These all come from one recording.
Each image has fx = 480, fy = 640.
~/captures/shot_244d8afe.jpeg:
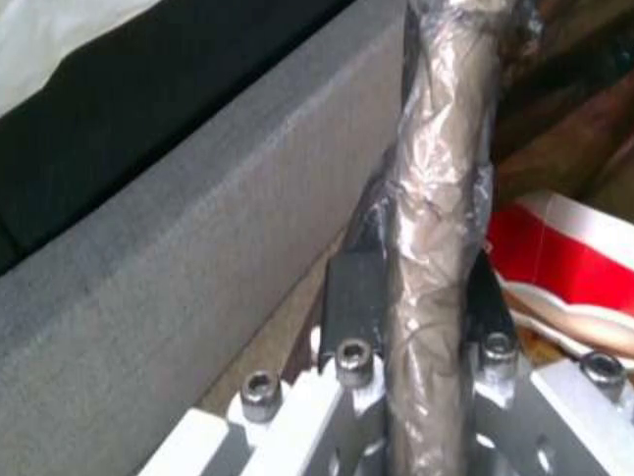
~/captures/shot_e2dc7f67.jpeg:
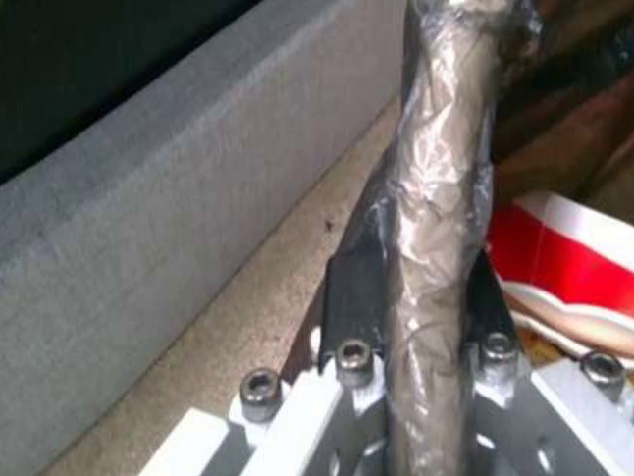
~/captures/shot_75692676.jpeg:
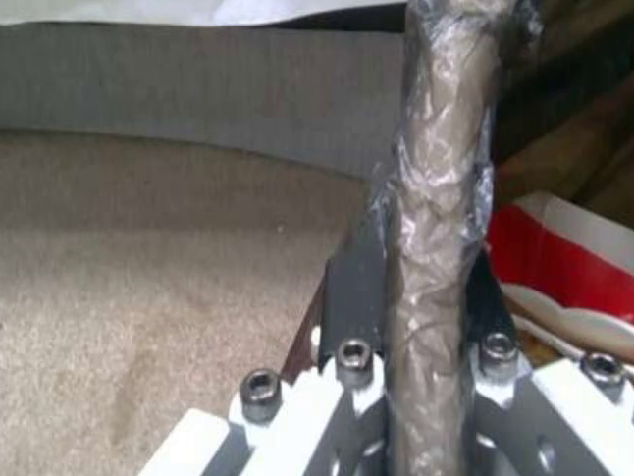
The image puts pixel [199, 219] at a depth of 23.5in.
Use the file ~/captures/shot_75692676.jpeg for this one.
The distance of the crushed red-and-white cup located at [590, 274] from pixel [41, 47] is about 23.5in.
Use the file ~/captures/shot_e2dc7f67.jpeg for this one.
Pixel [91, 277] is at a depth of 15.0in.
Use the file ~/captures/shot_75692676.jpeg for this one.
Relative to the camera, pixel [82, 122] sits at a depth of 25.4in.
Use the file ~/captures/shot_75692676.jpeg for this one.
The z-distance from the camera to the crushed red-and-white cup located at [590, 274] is 8.9in.
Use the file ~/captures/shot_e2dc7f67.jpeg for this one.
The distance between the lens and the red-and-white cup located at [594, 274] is 9.0in.
